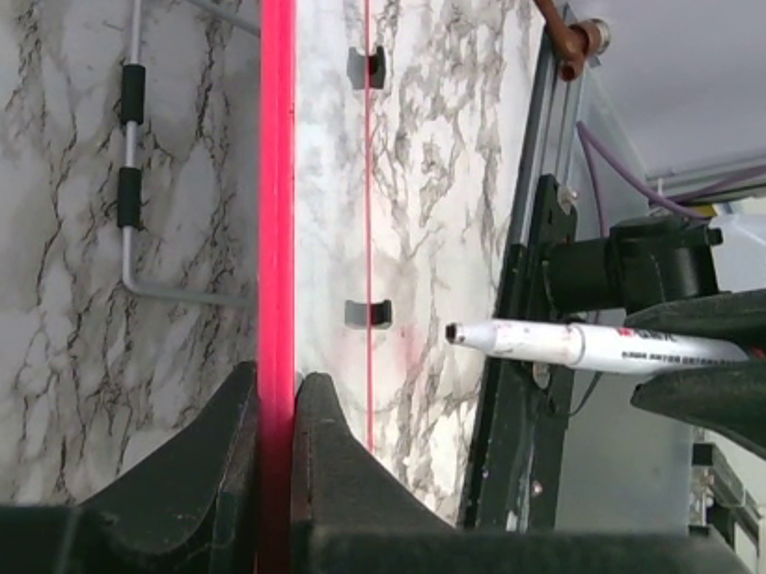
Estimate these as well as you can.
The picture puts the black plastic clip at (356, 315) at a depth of 441 mm.
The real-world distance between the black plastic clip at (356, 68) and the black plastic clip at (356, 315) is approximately 162 mm.
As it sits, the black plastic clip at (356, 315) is 18 mm tall.
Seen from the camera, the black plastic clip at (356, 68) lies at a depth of 472 mm.
